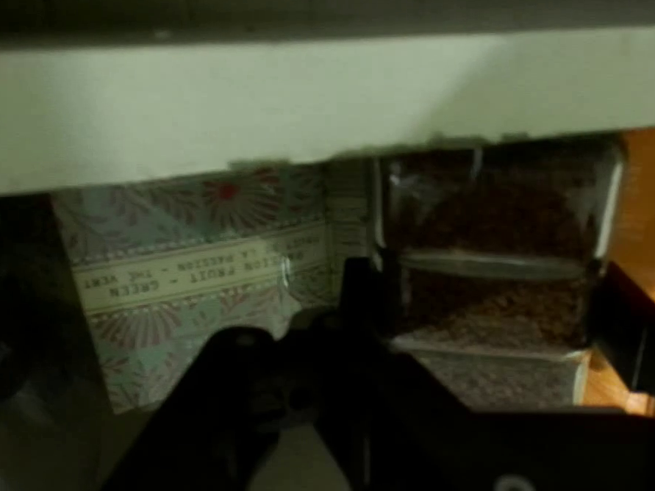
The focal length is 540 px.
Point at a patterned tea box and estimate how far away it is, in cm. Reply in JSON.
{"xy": [195, 278], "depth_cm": 15.7}
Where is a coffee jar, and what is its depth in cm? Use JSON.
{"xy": [489, 220], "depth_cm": 12.0}
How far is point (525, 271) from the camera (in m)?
0.124
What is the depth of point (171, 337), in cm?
16.2
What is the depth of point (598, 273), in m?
0.125
